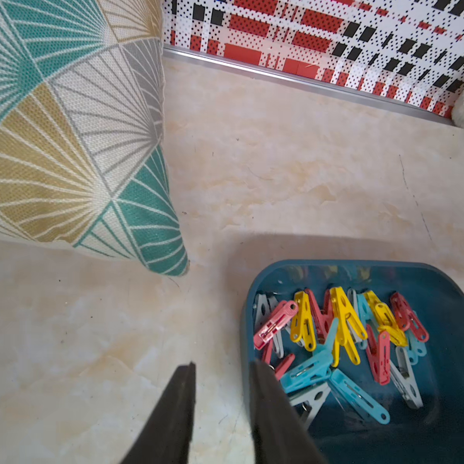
From fingertips to the patterned pillow at pixel column 4, row 99, what's the distance? Answer: 7.2 inches
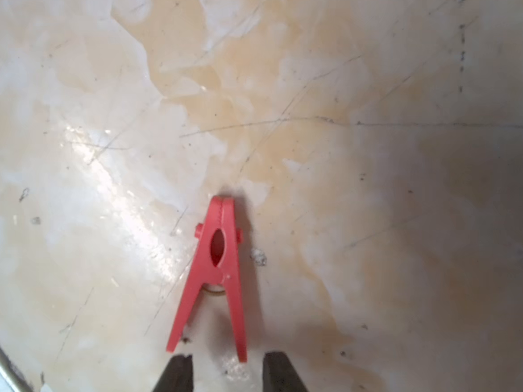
From fingertips to the red clothespin at pixel column 214, row 268, what's the distance? Answer: 1.3 inches
